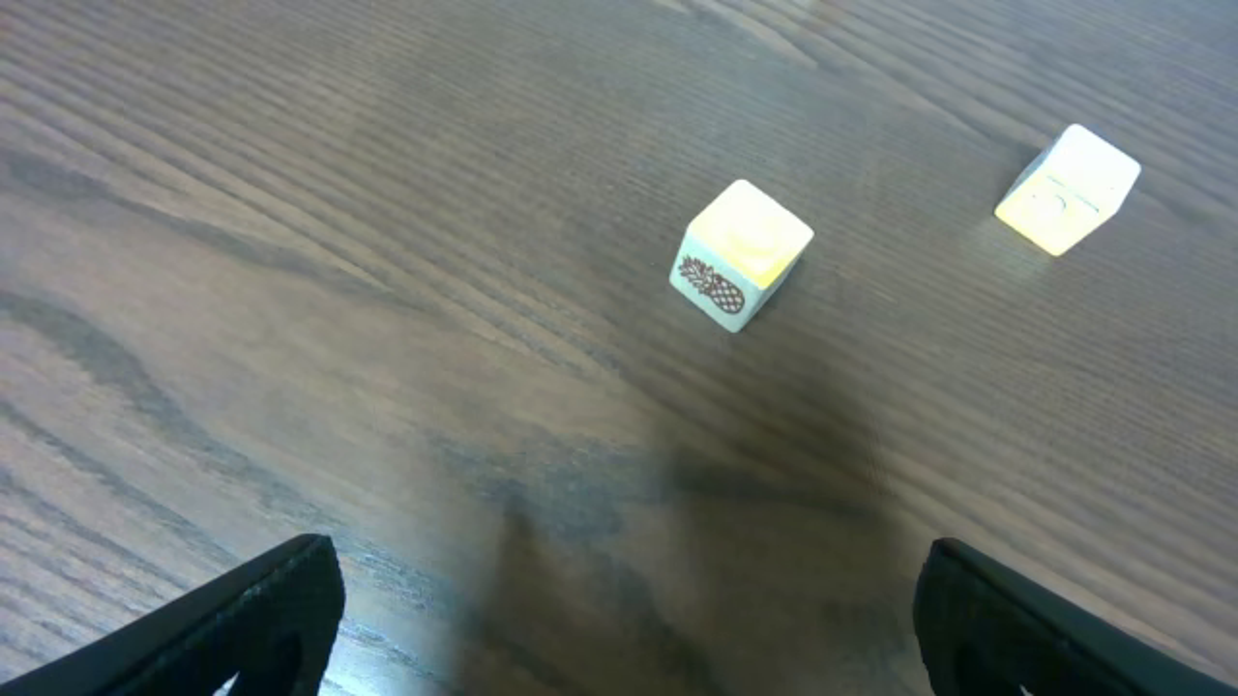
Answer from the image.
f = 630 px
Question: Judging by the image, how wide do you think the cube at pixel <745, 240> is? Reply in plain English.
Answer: 1.2 in wide.

